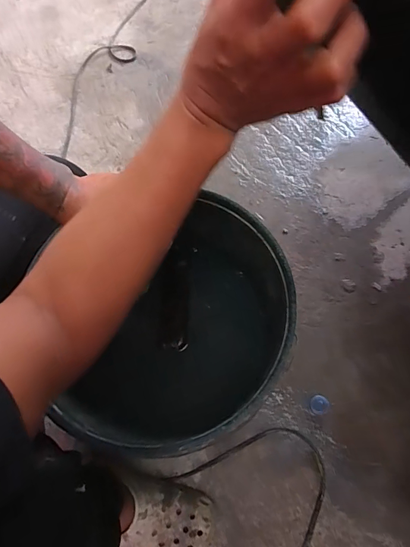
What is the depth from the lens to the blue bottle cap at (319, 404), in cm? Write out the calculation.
Edges: (308, 404), (329, 404)
True size across the line of sight ≈ 3.8 cm
Apparent size = 329 - 308 = 21 px
Focal length ≈ 370 px
Depth = focal length * true size / apparent size = 370 * 3.8 / 21 = 67.0 cm
